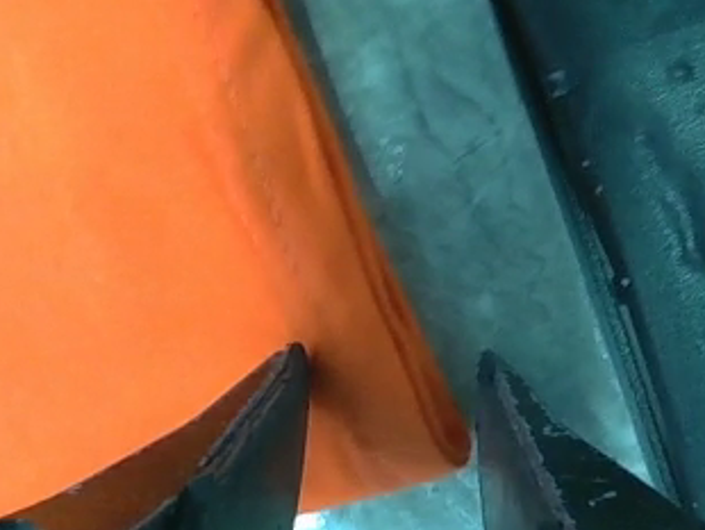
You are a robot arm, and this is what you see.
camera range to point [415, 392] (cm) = 14.9
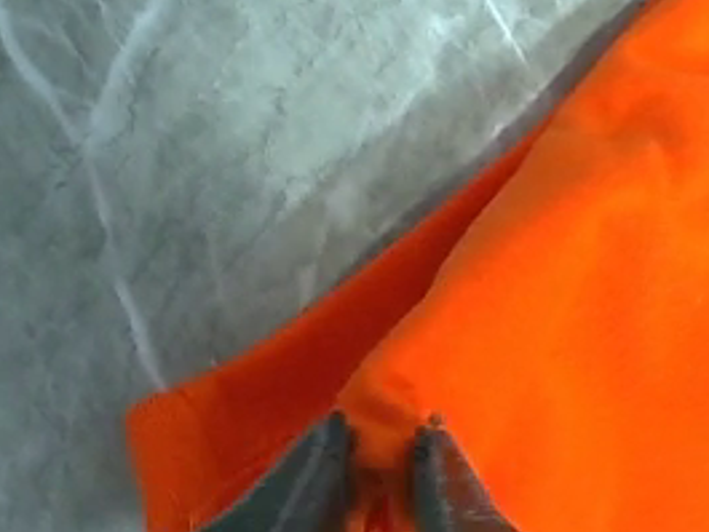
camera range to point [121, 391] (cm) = 17.2
